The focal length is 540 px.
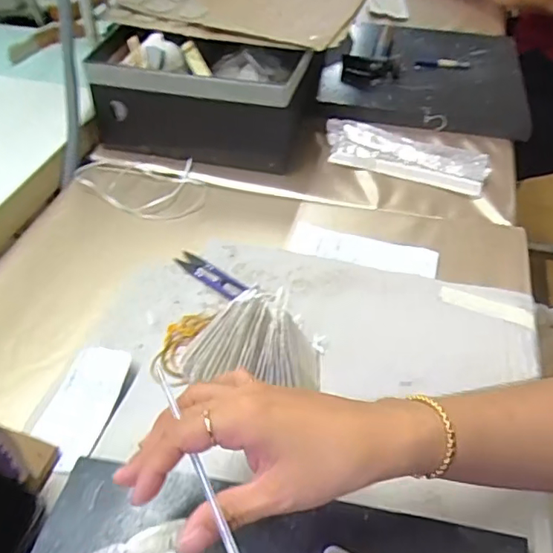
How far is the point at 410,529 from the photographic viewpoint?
1.148ft

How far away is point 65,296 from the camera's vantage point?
20.62 inches

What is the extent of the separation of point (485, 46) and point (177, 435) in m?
0.852

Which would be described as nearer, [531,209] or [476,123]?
[476,123]

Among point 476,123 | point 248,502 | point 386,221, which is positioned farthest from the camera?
point 476,123

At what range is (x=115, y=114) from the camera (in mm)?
661

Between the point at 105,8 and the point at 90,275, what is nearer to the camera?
the point at 90,275

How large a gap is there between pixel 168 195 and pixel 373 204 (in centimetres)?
23.8

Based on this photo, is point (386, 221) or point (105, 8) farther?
point (105, 8)

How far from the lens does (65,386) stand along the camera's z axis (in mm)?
449

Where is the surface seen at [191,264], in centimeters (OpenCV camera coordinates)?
(-8.6, -1.2, 55.1)

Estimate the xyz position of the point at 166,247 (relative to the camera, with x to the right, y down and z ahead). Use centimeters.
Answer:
(-11.7, -3.1, 57.4)

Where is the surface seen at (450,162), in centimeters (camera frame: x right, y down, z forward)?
(21.1, -13.9, 66.1)

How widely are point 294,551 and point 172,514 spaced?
0.083 m

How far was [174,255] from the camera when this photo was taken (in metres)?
0.564

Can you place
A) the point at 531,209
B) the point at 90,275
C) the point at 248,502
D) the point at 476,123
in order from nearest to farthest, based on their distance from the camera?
the point at 248,502 → the point at 90,275 → the point at 476,123 → the point at 531,209

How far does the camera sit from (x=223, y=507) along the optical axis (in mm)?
273

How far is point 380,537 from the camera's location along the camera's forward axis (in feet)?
1.137

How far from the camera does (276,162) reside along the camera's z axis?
0.664m

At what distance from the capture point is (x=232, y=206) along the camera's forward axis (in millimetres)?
628

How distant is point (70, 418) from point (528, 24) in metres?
0.949

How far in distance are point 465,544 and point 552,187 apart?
1.546 metres

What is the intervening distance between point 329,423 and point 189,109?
46.1cm
